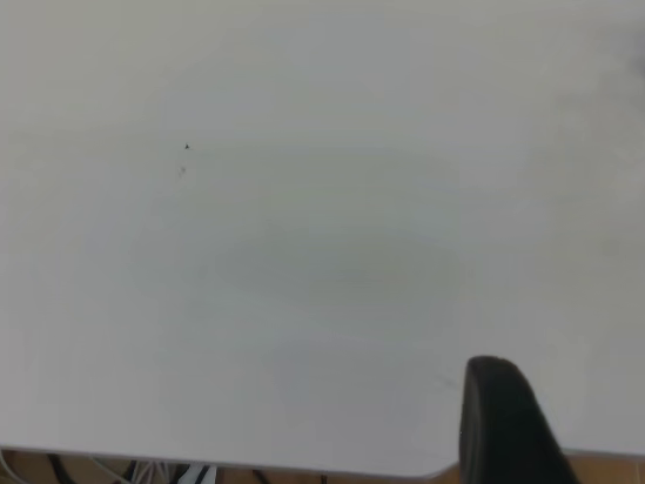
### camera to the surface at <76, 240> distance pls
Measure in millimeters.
516 millimeters

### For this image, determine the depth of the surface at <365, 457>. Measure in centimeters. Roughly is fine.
44 centimeters

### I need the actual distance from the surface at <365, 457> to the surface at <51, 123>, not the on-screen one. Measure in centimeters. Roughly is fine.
35 centimeters

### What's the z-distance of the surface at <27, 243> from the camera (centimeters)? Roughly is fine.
51 centimeters

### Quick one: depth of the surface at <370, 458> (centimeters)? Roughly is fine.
44 centimeters

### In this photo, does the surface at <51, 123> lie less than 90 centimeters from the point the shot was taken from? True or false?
true

